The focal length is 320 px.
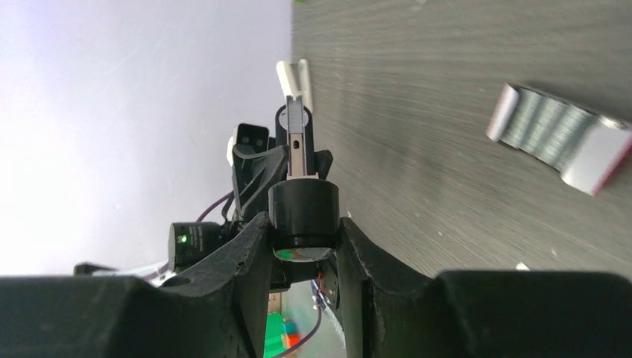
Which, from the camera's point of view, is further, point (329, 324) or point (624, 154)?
point (329, 324)

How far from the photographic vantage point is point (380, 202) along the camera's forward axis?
0.395 meters

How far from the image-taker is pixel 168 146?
74.8 centimetres

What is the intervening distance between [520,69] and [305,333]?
2.491 feet

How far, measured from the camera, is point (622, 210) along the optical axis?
0.542ft

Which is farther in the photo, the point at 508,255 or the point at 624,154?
the point at 508,255

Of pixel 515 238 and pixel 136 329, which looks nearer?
pixel 136 329

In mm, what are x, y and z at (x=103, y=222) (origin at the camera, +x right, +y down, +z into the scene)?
(-495, 94, 760)

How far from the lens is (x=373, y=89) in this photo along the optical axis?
386 millimetres

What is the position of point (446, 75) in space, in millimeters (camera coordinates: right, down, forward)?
(114, -91, 273)

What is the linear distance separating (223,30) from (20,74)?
39.3 cm

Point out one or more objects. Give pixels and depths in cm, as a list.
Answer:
- staples (555, 138): 18.5 cm

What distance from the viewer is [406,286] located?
69 mm

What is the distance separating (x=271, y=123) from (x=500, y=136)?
653 millimetres

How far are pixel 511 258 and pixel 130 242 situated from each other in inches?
32.79

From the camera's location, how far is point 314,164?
0.284 metres

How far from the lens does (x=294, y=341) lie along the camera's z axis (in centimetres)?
85.8

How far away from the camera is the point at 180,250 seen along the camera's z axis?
1.132ft
